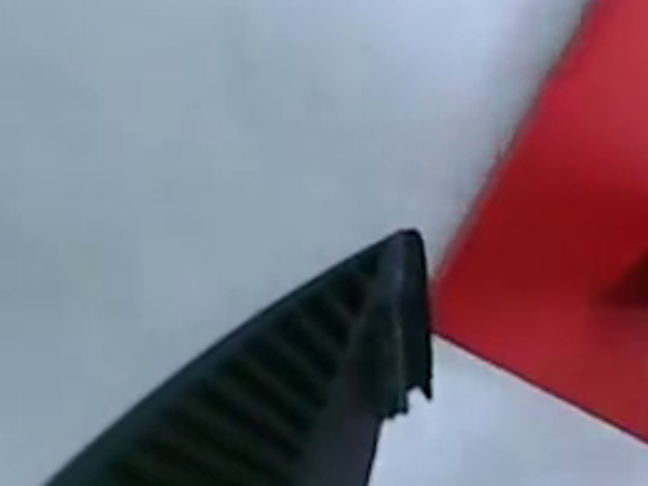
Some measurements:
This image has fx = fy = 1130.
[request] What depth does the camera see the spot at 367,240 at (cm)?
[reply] about 15.2 cm
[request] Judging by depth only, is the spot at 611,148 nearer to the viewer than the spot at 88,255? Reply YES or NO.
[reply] YES
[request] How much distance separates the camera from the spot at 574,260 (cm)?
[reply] about 14.0 cm
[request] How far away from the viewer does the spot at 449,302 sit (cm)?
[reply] about 14.7 cm
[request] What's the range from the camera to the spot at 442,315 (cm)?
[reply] about 14.7 cm
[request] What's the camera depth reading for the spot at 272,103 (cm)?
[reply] about 14.7 cm
